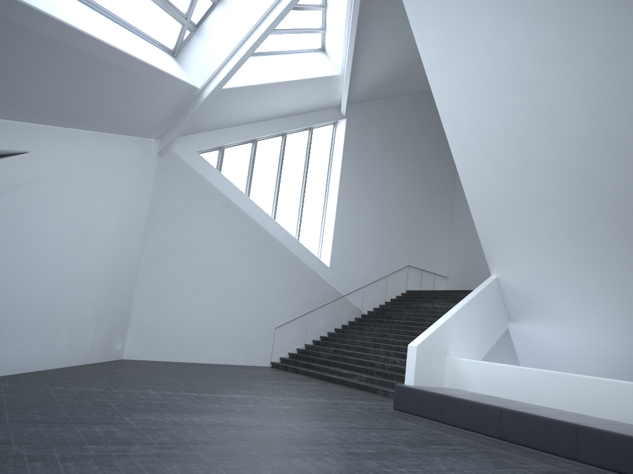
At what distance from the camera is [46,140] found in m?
9.60

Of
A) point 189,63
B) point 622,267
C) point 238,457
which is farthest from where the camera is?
point 189,63

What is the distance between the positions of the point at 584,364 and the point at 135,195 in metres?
14.1

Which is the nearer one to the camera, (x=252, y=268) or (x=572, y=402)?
(x=572, y=402)

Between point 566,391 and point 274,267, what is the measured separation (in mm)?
9962

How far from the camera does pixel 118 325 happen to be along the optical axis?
13.7 metres

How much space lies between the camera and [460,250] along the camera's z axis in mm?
26148

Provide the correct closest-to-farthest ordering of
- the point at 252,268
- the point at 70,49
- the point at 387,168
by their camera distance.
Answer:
the point at 70,49, the point at 252,268, the point at 387,168

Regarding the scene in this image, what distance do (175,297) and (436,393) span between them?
8972 millimetres

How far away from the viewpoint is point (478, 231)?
16410 mm

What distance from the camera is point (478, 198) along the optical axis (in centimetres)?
1524

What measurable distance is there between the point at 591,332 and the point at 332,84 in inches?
440

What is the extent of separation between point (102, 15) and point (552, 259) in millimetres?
12043

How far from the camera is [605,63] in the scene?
9.54 m

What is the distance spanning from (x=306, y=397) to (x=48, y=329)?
504 cm

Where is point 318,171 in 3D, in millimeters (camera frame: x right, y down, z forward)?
(59, -2513, 20928)

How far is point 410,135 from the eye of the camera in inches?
968

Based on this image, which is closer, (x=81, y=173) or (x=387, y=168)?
(x=81, y=173)

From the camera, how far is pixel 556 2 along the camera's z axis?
9.48 meters

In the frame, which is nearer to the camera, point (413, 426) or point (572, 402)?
point (413, 426)

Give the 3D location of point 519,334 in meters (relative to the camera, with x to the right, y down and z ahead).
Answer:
(6.99, 3.35, 18.86)

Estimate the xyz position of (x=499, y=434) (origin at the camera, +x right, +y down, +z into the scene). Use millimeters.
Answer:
(2544, 2759, 7635)

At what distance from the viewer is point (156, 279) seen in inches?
593
